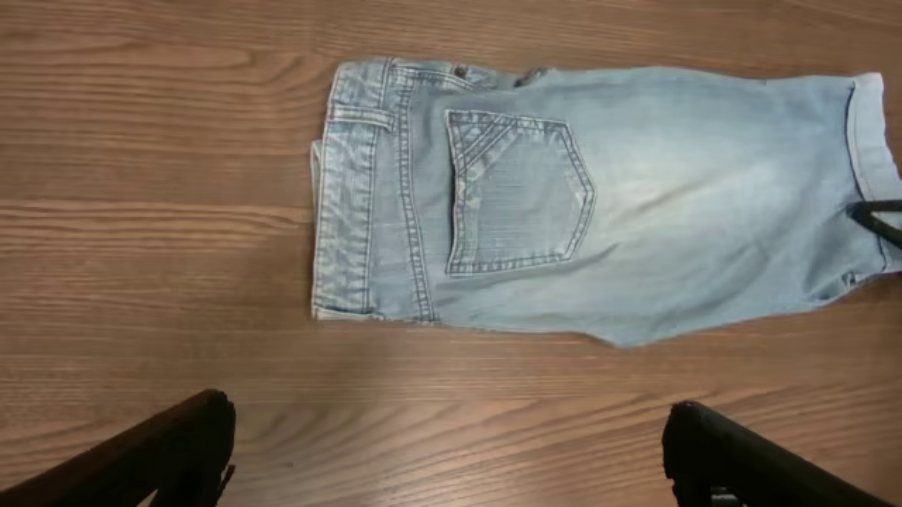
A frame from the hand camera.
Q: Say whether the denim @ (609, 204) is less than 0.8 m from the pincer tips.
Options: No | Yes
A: Yes
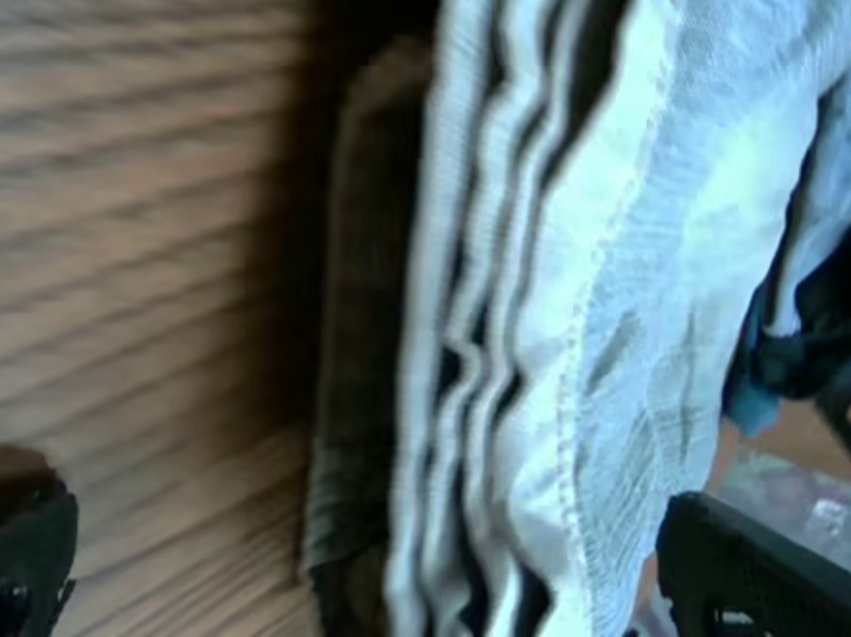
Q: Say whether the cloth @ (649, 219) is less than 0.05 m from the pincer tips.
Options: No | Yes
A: No
